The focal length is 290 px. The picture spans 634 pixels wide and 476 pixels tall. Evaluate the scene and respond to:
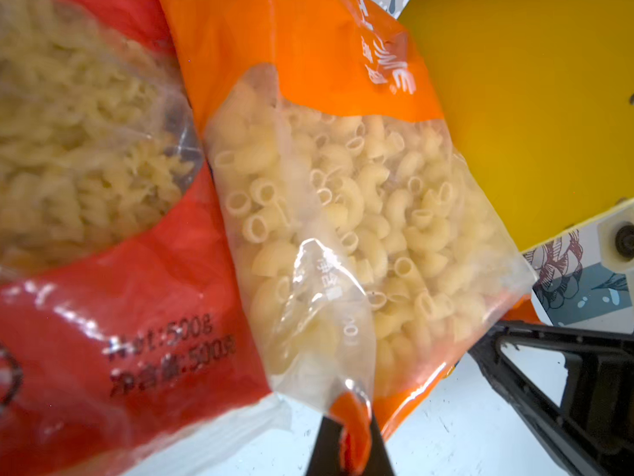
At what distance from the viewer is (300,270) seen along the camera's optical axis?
0.096 metres

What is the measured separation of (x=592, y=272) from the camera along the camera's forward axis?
51.8 centimetres

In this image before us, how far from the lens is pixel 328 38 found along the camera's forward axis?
5.08 inches

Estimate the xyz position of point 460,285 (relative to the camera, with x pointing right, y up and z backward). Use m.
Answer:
(0.067, -0.020, -0.129)

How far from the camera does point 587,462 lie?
111mm

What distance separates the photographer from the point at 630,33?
113mm

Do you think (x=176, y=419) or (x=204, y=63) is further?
(x=204, y=63)

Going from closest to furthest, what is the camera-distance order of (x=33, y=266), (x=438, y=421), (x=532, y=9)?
1. (x=33, y=266)
2. (x=532, y=9)
3. (x=438, y=421)

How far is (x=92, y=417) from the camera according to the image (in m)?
0.073

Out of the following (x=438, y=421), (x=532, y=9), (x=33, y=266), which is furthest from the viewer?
(x=438, y=421)

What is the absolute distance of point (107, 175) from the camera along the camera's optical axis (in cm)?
8.8

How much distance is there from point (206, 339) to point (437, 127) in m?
0.156

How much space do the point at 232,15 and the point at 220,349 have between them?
111mm

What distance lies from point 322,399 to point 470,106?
184 millimetres

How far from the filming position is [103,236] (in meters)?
0.082

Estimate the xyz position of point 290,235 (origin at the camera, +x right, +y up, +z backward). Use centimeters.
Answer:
(-0.8, 0.1, -9.8)

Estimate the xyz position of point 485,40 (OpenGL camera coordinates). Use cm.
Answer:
(10.7, 11.7, -16.9)

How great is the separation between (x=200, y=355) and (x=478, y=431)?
0.382 m

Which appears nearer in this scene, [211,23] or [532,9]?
[211,23]

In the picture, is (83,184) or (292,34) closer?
(83,184)

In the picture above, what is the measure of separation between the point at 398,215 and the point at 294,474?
21.6cm

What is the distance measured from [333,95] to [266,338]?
9.7 centimetres

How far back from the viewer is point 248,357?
96 millimetres
